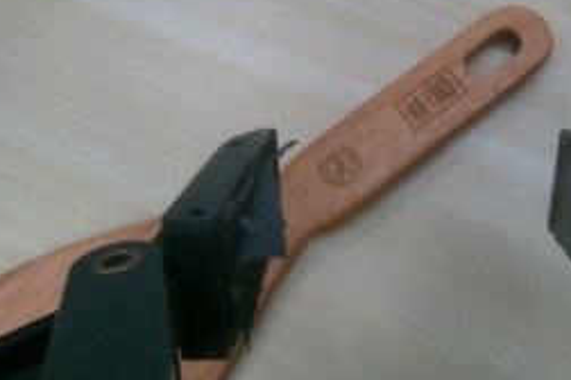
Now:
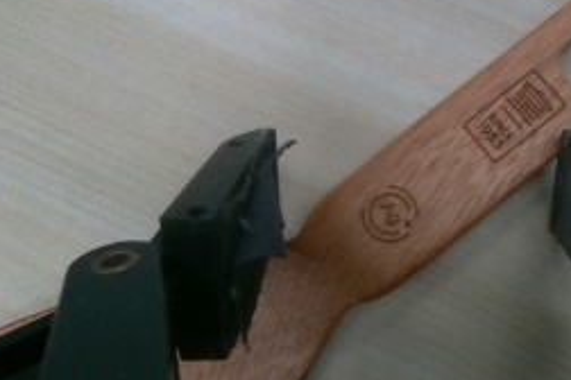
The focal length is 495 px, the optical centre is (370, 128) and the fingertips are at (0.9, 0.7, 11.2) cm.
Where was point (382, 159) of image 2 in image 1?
[336, 130]
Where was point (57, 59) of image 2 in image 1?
[110, 68]
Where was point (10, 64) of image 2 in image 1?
[76, 71]
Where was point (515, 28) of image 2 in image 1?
[435, 42]
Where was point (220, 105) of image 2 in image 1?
[226, 99]
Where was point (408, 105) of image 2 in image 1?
[356, 95]
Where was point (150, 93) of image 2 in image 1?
[175, 91]
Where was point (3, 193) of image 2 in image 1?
[63, 161]
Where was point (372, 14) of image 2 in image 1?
[335, 35]
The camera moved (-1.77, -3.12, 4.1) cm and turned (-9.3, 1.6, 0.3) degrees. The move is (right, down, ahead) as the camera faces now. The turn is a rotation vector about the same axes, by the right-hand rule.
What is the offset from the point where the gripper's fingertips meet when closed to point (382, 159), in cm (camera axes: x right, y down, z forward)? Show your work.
Match in image 1: (336, 130)
Lens distortion: small
Corrected for the turn = (336, 130) rotated by (9.3, -1.6, -0.3) degrees = (321, 49)
Shift in y = 49 − 159 = -110 px
Pixels from centre = 49 − 128 = -79 px
Depth = (focal length × move down − pixels from centre × move ahead) / shift = (495 × (-3.12) − (-79) × 4.1) / (-110) = (-1544.4 − (-323.9)) / (-110) = -1220.5 / (-110) = 11.1 cm
Right of the camera = (x − centre x) × depth / focal length = (382 − 370) × 11.1 / 495 = 0.3 cm
Down from the camera = (y − centre y) × depth / focal length = (159 − 128) × 11.1 / 495 = 0.7 cm
From the fingertips = (right, down, depth) − fingertips = (0.3, 0.7, 11.1) − (0.9, 0.7, 11.2) = (-0.6, 0.0, -0.1) cm
Between the fingers? yes
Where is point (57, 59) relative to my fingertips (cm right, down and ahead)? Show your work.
Match in image 1: (110, 68)
Lens distortion: small
Corrected for the turn = (110, 68) rotated by (9.3, -1.6, -0.3) degrees = (82, -16)
Shift in y = -16 − 59 = -75 px
Pixels from centre = -16 − 128 = -144 px
Depth = (focal length × move down − pixels from centre × move ahead) / shift = (495 × (-3.12) − (-144) × 4.1) / (-75) = (-1544.4 − (-590.4)) / (-75) = -954 / (-75) = 12.7 cm
Right of the camera = (x − centre x) × depth / focal length = (57 − 370) × 12.7 / 495 = -8.0 cm
Down from the camera = (y − centre y) × depth / focal length = (59 − 128) × 12.7 / 495 = -1.8 cm
From the fingertips = (right, down, depth) − fingertips = (-8.0, -1.8, 12.7) − (0.9, 0.7, 11.2) = (-8.9, -2.5, 1.5) cm
Between the fingers? no
